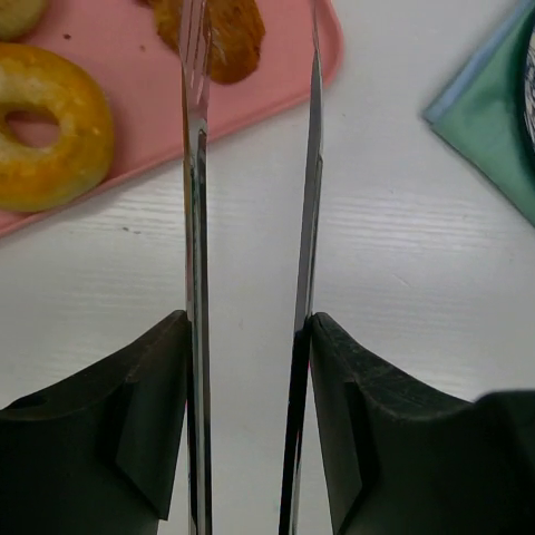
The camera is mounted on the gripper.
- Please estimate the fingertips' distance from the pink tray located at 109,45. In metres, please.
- Approximately 0.198 m.
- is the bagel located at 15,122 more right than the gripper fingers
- No.
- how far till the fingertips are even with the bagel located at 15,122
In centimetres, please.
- Approximately 13.8 cm.
